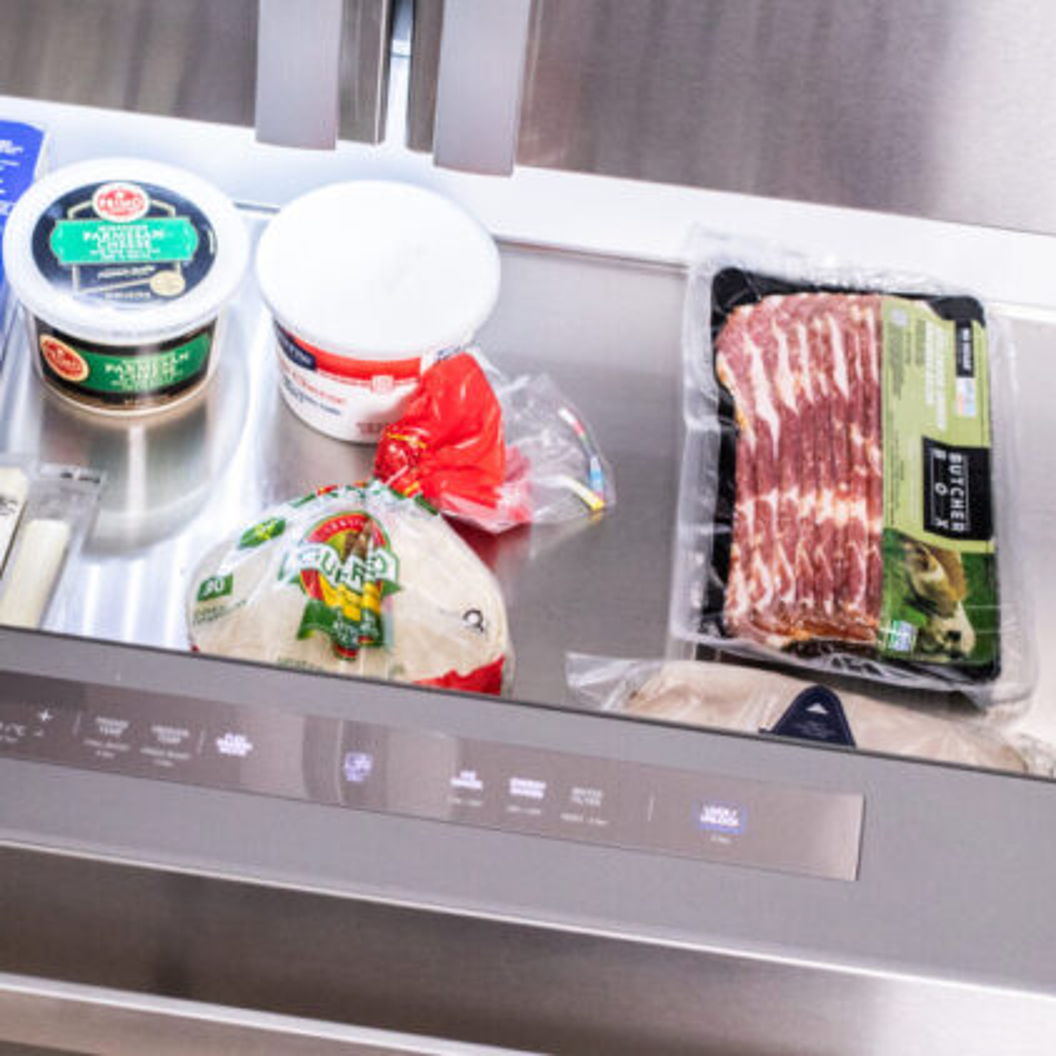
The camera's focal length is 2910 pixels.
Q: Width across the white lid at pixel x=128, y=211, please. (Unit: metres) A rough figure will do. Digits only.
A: 0.11
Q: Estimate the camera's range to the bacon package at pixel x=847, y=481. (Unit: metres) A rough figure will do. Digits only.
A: 1.28
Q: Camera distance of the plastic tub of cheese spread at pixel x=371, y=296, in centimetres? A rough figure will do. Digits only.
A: 129
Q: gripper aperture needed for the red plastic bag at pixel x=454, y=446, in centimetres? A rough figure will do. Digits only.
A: 7
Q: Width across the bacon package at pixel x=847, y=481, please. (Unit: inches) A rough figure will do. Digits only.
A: 6
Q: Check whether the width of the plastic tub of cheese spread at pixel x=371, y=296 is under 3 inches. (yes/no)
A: No
